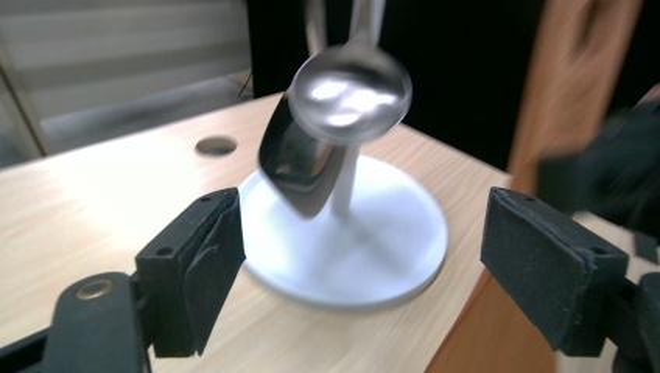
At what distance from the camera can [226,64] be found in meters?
1.67

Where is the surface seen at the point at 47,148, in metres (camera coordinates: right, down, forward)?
(-1.032, -0.140, 1.221)

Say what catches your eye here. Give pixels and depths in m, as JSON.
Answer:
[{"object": "ladle", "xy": [351, 94], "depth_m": 0.206}, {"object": "spatula", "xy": [301, 168], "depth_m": 0.239}]

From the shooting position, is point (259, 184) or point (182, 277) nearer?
point (182, 277)

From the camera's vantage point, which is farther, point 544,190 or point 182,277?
point 544,190

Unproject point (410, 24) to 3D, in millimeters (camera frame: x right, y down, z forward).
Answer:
(191, -390, 804)

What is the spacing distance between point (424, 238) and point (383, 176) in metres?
0.10

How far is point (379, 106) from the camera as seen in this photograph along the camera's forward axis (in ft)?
0.66

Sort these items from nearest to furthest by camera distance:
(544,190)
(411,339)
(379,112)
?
(544,190)
(379,112)
(411,339)

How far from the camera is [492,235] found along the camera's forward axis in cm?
9.3

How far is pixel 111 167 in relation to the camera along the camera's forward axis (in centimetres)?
36.4

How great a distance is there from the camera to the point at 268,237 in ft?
0.96

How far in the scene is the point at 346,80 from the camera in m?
0.21

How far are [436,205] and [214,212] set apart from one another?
0.30 metres

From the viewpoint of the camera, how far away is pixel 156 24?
4.345ft

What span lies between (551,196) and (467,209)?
0.27 metres

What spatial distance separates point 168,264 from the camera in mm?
63
